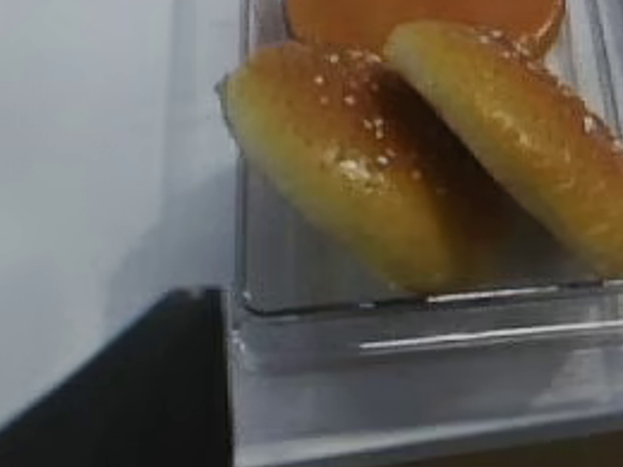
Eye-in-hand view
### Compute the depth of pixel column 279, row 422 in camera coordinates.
35.0 centimetres

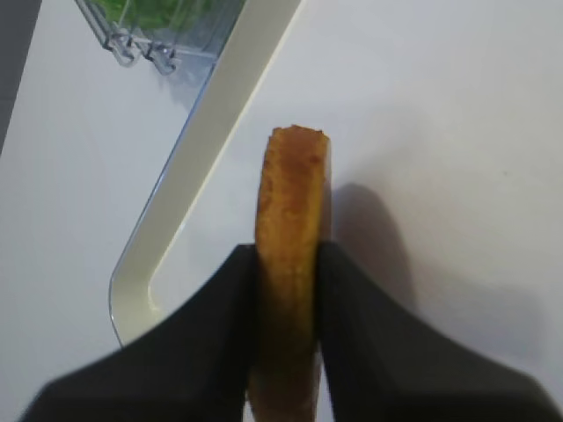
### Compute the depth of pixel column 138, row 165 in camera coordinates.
33.0 centimetres

